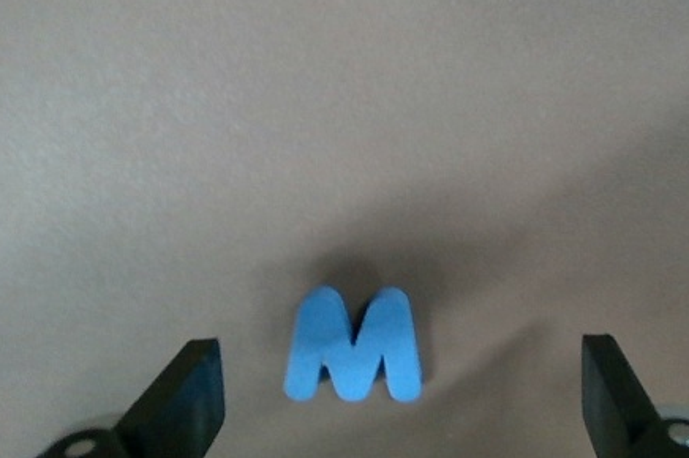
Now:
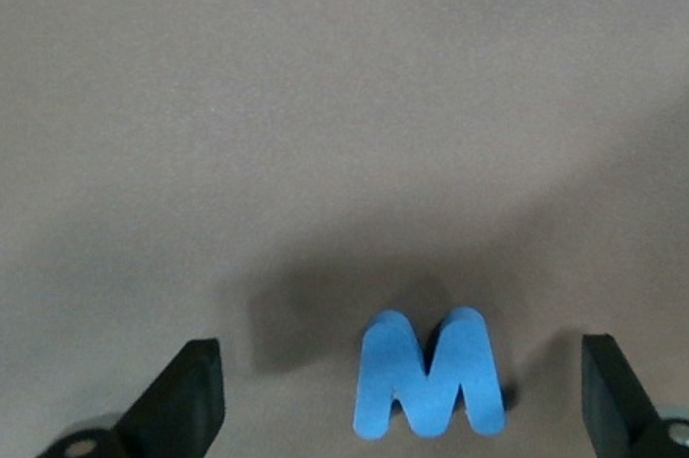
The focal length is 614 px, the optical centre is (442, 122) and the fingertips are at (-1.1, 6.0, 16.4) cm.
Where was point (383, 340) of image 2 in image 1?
[316, 312]
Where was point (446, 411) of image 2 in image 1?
[368, 379]
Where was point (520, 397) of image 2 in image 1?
[438, 371]
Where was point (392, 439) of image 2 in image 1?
[319, 401]
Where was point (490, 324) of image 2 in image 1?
[414, 304]
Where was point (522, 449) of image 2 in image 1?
[435, 417]
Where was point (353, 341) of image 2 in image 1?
[288, 312]
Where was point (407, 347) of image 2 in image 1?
[337, 320]
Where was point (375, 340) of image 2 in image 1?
[309, 312]
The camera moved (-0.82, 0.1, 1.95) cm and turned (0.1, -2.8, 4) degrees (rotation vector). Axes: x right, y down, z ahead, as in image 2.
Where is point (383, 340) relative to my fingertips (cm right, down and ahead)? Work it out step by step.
Match in image 1: (316, 312)
Lens distortion: small
Corrected for the turn = (316, 312) rotated by (-0.1, 2.8, -4) degrees = (360, 319)
Shift in x = 360 - 383 = -23 px
Pixels from centre = 360 - 442 = -82 px
Depth = (focal length × move right - pixels from centre × move ahead) / shift = (614 × (-0.82) - (-82) × 1.95) / (-23) = (-503.48 - (-159.9)) / (-23) = -343.58 / (-23) = 14.9 cm
Right of the camera = (x - centre x) × depth / focal length = (383 - 442) × 14.9 / 614 = -1.4 cm
Down from the camera = (y - centre y) × depth / focal length = (340 - 122) × 14.9 / 614 = 5.3 cm
From the fingertips = (right, down, depth) - fingertips = (-1.4, 5.3, 14.9) - (-1.1, 6.0, 16.4) = (-0.3, -0.7, -1.5) cm
Between the fingers? yes
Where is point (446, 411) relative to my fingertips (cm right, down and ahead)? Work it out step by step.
Match in image 1: (368, 379)
Lens distortion: small
Corrected for the turn = (368, 379) rotated by (-0.1, 2.8, -4) degrees = (416, 383)
Shift in x = 416 - 446 = -30 px
Pixels from centre = 416 - 442 = -26 px
Depth = (focal length × move right - pixels from centre × move ahead) / shift = (614 × (-0.82) - (-26) × 1.95) / (-30) = (-503.48 - (-50.7)) / (-30) = -452.78 / (-30) = 15.1 cm
Right of the camera = (x - centre x) × depth / focal length = (446 - 442) × 15.1 / 614 = 0.1 cm
Down from the camera = (y - centre y) × depth / focal length = (411 - 122) × 15.1 / 614 = 7.1 cm
From the fingertips = (right, down, depth) - fingertips = (0.1, 7.1, 15.1) - (-1.1, 6.0, 16.4) = (1.2, 1.1, -1.3) cm
Between the fingers? maybe
